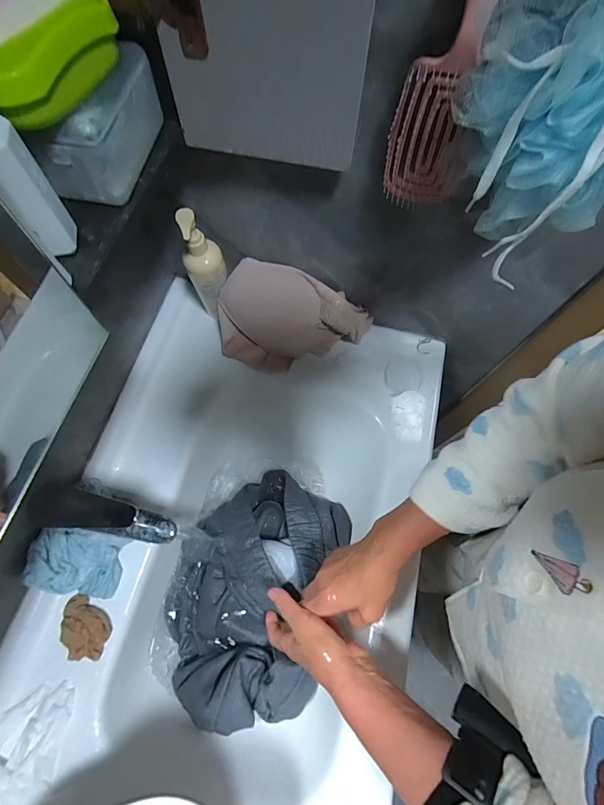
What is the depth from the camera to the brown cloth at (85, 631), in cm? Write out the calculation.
Opposite edges: (78, 593), (78, 661)
Actual size across the view ≈ 8.1 cm
Apparent size = 661 - 593 = 68 px
Focal length ≈ 370 px
Distance from the camera = focal length * actual size / apparent size = 370 * 8.1 / 68 = 44.1 cm
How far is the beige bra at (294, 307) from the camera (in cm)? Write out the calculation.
Opposite edges: (218, 318), (372, 319)
Actual size across the view ≈ 23.8 cm
Apparent size = sqrt((372 - 218)^2 + (319 - 318)^2) = 154 px
Distance from the camera = focal length * actual size / apparent size = 370 * 23.8 / 154 = 57.2 cm
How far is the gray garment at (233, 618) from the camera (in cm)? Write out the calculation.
Opposite edges: (279, 469), (219, 735)
Actual size across the view ≈ 38.3 cm
Apparent size = sqrt((279 - 219)^2 + (735 - 469)^2) = 273 px
Distance from the camera = focal length * actual size / apparent size = 370 * 38.3 / 273 = 51.9 cm
